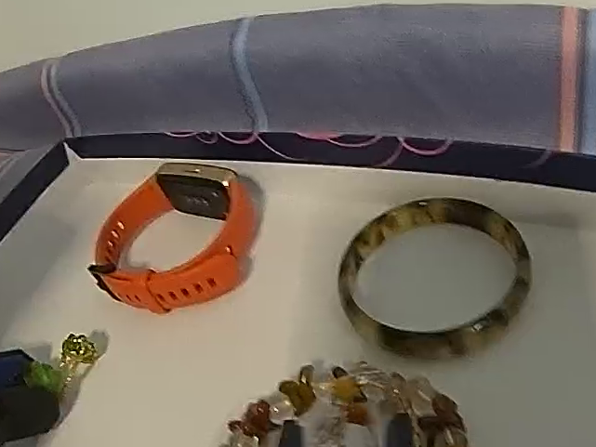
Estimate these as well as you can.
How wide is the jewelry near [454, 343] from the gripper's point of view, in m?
0.061
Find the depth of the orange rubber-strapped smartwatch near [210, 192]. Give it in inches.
8.6
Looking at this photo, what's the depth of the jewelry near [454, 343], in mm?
161
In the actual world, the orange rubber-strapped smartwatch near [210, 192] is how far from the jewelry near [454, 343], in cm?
11.5
